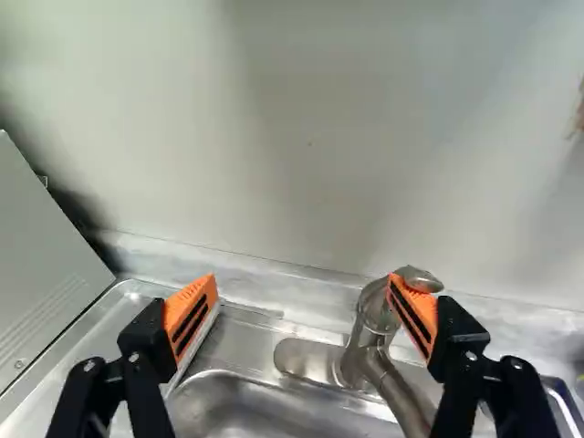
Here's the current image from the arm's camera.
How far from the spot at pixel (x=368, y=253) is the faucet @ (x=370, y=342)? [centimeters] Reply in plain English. I'd say 12.6 centimetres.
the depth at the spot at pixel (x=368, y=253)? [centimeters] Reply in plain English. Roughly 32.5 centimetres from the viewpoint.
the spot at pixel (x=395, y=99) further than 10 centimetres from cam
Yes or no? yes
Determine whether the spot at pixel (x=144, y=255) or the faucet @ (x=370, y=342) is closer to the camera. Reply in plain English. The faucet @ (x=370, y=342) is in front.
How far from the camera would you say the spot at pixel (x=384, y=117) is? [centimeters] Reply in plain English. Roughly 21.4 centimetres from the viewpoint.
